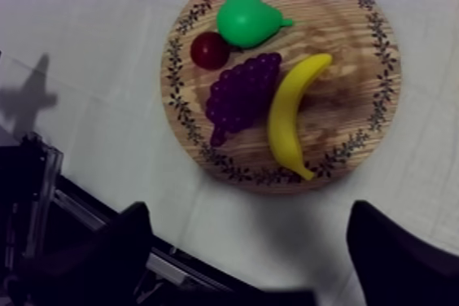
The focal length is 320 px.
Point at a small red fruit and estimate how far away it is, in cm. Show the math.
Pixel: (210, 49)
Edges: (196, 65), (221, 38)
Size in the image = √((221 − 196)² + (65 − 38)²) = 37 px
True size ≈ 4.5 cm
Distance from the camera = focal length × true size ÷ size in the image = 320 × 4.5 ÷ 37 = 38.9 cm
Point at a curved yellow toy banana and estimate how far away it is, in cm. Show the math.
Pixel: (289, 114)
Edges: (287, 168), (304, 58)
Size in the image = √((304 − 287)² + (168 − 58)²) = 111 px
True size ≈ 12.8 cm
Distance from the camera = focal length × true size ÷ size in the image = 320 × 12.8 ÷ 111 = 36.9 cm
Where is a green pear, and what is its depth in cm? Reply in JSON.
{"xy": [248, 20], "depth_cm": 34.2}
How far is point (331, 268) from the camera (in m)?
0.384
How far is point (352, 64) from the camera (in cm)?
36.9
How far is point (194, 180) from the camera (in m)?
0.409
